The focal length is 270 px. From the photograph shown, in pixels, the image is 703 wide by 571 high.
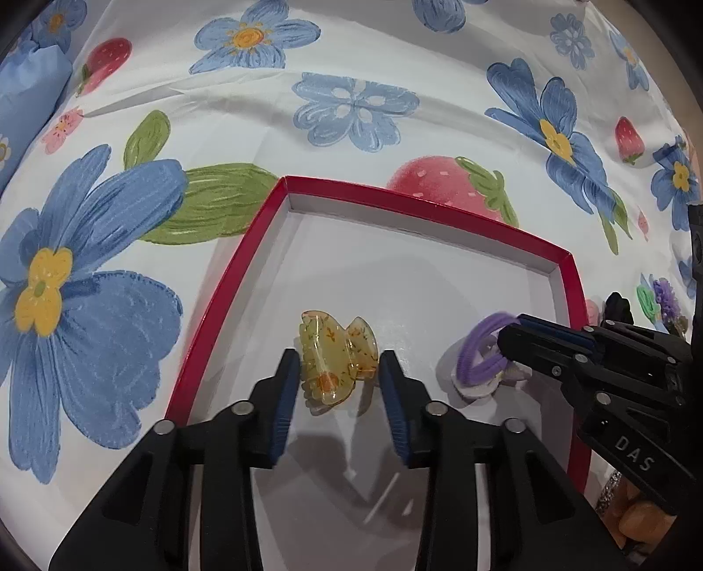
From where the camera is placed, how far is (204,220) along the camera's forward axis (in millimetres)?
151

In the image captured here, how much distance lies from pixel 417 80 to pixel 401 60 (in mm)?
34

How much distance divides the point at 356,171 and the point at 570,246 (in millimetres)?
204

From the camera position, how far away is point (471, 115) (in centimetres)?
20.4

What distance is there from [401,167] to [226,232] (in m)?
0.139

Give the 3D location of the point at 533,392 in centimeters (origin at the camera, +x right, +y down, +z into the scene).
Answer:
(11.7, 6.2, 12.4)

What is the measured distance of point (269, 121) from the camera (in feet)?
0.624

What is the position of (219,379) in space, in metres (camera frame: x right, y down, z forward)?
(-0.059, 0.044, 0.119)

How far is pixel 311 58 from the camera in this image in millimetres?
204

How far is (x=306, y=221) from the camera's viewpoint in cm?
16.9

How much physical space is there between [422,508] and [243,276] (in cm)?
15.1

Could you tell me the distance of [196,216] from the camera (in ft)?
0.496

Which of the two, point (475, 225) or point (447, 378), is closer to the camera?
point (447, 378)

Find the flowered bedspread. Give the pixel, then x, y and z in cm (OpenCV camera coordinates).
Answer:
(360, 110), at (1.9, -15.7, 20.1)

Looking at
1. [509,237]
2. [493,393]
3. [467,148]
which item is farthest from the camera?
[467,148]

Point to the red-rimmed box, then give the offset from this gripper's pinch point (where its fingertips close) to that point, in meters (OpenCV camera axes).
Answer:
[567,281], offset (0.162, -0.040, 0.011)

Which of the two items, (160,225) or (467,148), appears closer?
(160,225)

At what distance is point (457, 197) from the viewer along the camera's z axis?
18.4 centimetres

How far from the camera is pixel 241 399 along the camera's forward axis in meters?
0.117
